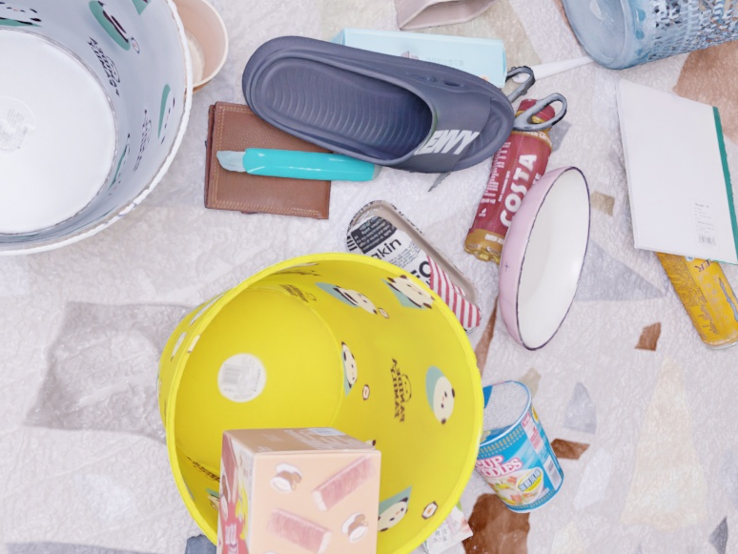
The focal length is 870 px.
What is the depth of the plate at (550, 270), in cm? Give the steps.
Edges: (573, 166), (524, 348)
Actual size across the view ~ 19.3 cm
Size in pixels = sqrt((573 - 524)**2 + (348 - 166)**2) = 188 px
Distance from the camera = focal length * actual size / size in pixels = 870 * 19.3 / 188 = 89.3 cm
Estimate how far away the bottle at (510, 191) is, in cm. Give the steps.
Edges: (552, 105), (474, 256)
Actual size across the view ~ 17.9 cm
Size in pixels = sqrt((552 - 474)**2 + (256 - 105)**2) = 170 px
Distance from the camera = focal length * actual size / size in pixels = 870 * 17.9 / 170 = 91.6 cm
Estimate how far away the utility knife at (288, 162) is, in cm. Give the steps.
Edges: (217, 158), (379, 170)
Actual size across the view ~ 15.2 cm
Size in pixels = sqrt((379 - 217)**2 + (170 - 158)**2) = 162 px
Distance from the camera = focal length * actual size / size in pixels = 870 * 15.2 / 162 = 81.6 cm
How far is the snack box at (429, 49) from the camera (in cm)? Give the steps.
Edges: (343, 29), (507, 72)
Actual size across the view ~ 16.8 cm
Size in pixels = sqrt((507 - 343)**2 + (72 - 29)**2) = 170 px
Distance from the camera = focal length * actual size / size in pixels = 870 * 16.8 / 170 = 86.0 cm
